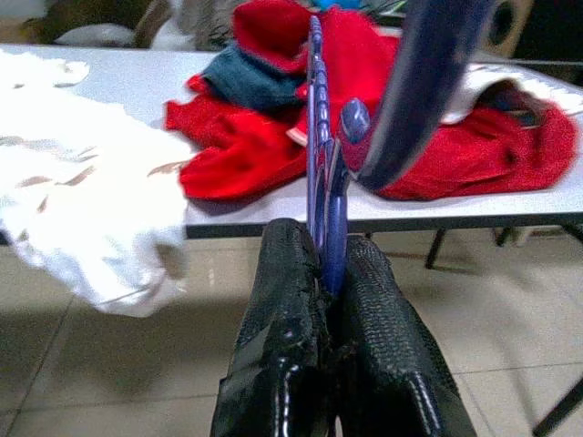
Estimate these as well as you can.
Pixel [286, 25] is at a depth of 428 millimetres.
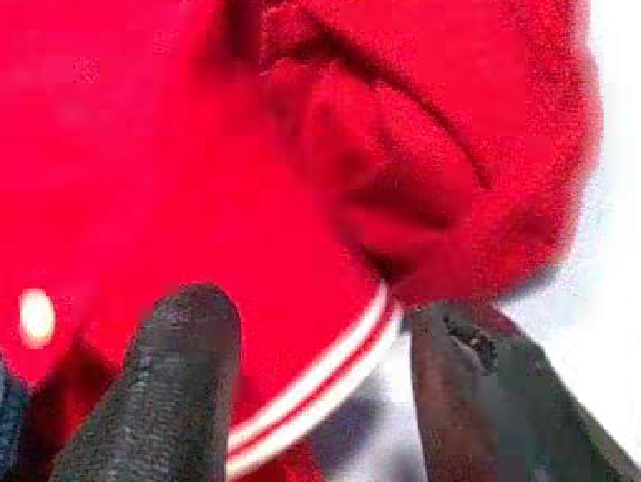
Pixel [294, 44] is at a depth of 198 millimetres.
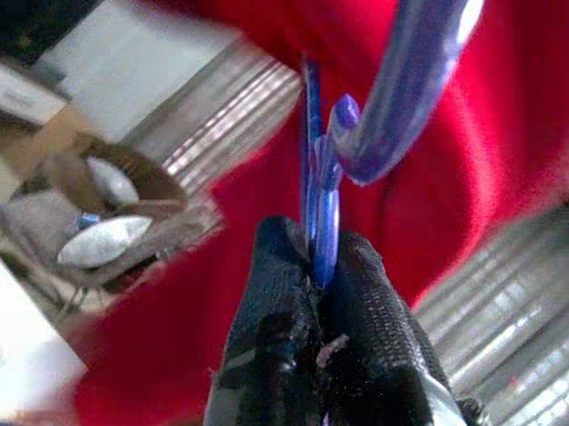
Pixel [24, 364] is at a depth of 569 millimetres.
